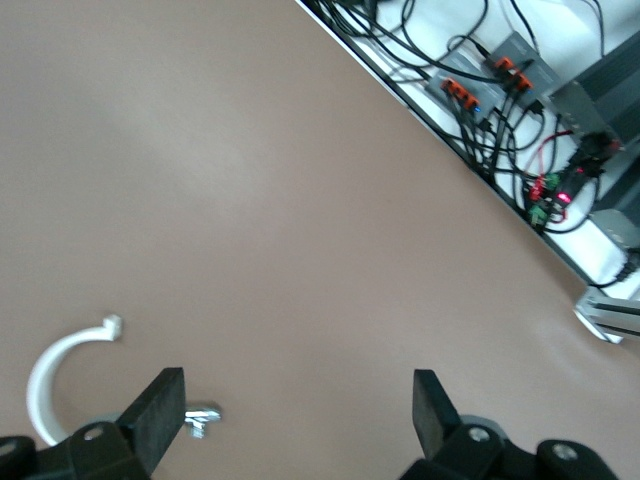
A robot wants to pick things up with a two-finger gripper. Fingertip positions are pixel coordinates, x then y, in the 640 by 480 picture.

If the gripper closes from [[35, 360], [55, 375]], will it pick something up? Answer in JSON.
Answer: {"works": true}

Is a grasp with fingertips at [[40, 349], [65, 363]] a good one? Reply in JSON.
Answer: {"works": true}

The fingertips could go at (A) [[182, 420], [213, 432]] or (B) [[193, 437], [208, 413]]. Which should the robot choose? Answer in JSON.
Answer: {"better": "A", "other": "finger_hits_object"}

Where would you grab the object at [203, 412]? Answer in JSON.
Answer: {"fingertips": [[184, 440], [223, 401]]}

